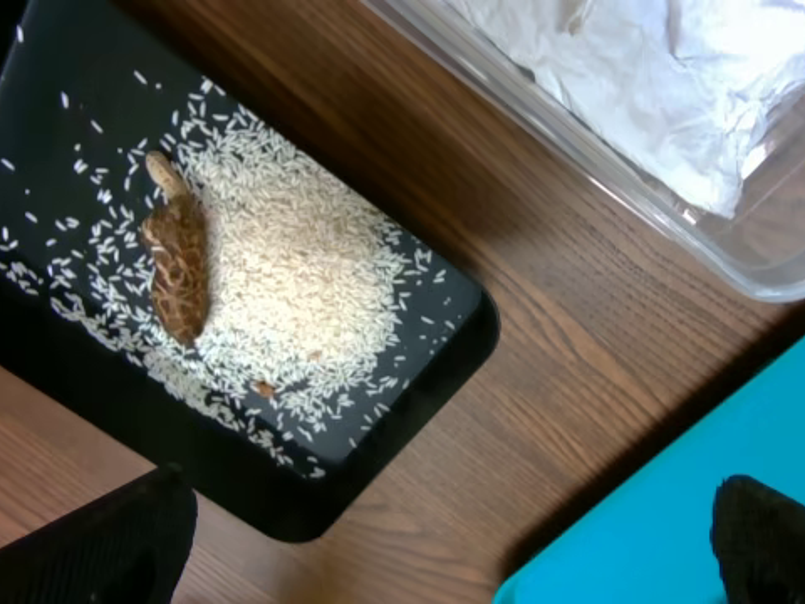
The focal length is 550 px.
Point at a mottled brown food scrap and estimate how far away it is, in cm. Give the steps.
Position in the image: (173, 227)
Edge pixels: (170, 162), (178, 342)
Size in pixels = sqrt((178 - 170)^2 + (342 - 162)^2) = 180 px
Actual size ≈ 8.7 cm
Distance = focal length * actual size / size in pixels = 550 * 8.7 / 180 = 26.6 cm
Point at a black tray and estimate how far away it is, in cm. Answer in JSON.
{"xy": [79, 52], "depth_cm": 24.6}
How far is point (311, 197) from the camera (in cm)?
25.9
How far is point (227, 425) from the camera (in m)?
0.314
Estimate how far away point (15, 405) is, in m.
0.327
